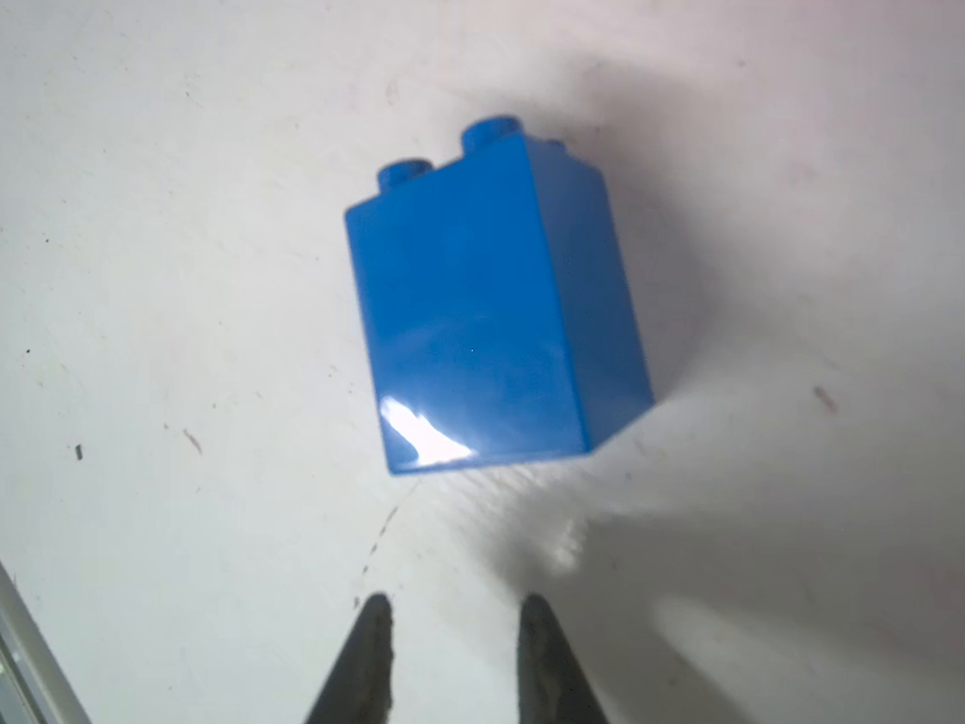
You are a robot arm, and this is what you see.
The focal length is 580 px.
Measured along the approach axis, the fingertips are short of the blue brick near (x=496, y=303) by 6 millimetres.
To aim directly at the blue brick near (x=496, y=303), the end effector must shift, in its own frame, up.
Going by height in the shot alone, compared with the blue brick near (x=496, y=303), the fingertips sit lower.
